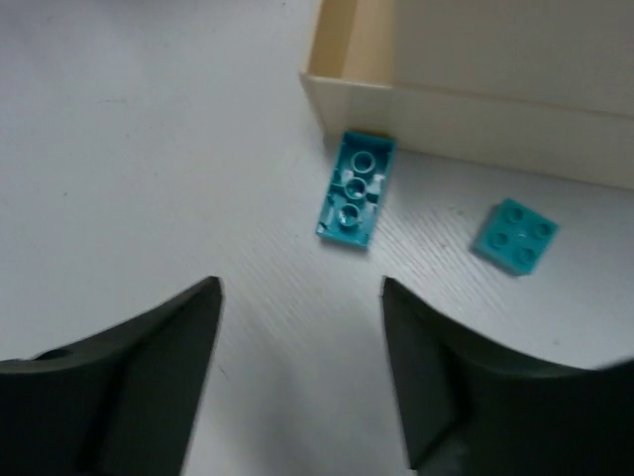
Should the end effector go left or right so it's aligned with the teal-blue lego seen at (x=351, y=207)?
Right, I think.

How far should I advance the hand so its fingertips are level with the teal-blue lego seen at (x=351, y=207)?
Looks like 7.5 cm.

